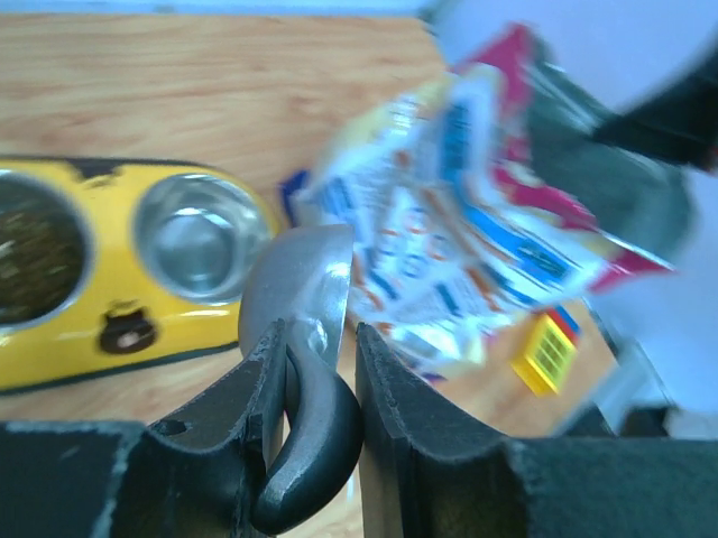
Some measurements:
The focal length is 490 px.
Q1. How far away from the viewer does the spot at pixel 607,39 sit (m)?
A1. 0.776 m.

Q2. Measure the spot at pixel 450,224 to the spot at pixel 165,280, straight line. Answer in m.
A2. 0.257 m.

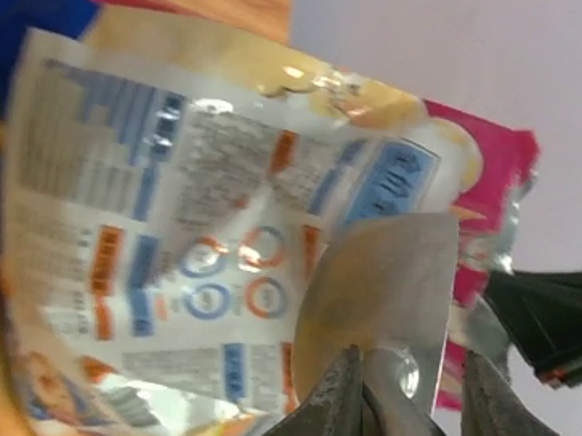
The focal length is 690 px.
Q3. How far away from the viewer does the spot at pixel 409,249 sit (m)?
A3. 0.183 m.

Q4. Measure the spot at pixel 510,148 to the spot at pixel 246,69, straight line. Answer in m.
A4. 0.146 m.

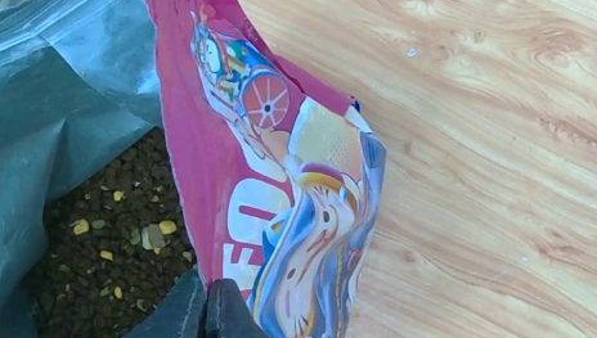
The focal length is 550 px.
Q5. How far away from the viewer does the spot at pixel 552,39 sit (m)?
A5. 0.443 m.

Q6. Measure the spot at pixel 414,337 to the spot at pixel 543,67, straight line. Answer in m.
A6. 0.223 m.

